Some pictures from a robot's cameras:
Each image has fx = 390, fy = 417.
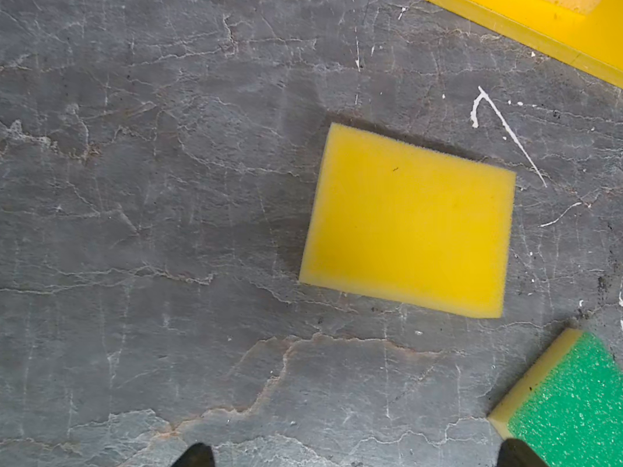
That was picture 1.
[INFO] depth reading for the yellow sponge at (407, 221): 18.1 centimetres.
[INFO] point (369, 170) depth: 18.4 centimetres.
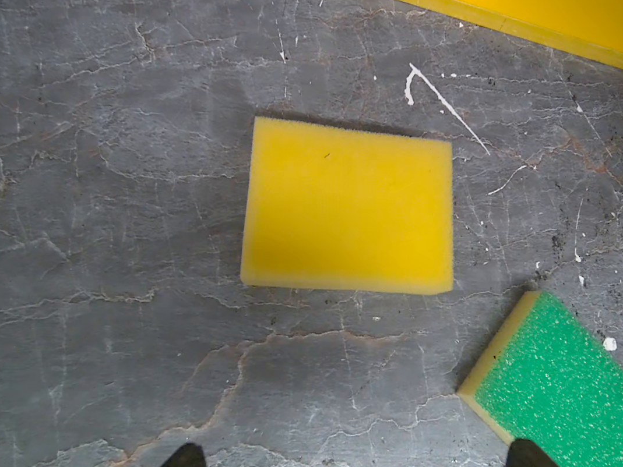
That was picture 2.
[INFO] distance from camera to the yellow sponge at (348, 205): 18.1 centimetres.
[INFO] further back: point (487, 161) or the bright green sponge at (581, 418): Point (487, 161).
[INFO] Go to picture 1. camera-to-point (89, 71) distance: 21.2 centimetres.
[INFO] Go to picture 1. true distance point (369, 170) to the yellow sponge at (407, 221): 2.9 centimetres.
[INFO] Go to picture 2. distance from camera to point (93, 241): 19.7 centimetres.
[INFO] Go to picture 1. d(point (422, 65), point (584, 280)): 15.5 centimetres.
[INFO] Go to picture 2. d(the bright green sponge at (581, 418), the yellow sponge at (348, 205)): 15.7 centimetres.
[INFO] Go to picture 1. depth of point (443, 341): 20.3 centimetres.
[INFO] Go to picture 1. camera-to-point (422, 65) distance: 23.0 centimetres.
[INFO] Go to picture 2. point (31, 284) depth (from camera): 19.1 centimetres.
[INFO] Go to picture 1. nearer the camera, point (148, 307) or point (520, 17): Point (148, 307).
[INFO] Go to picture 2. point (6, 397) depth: 18.1 centimetres.
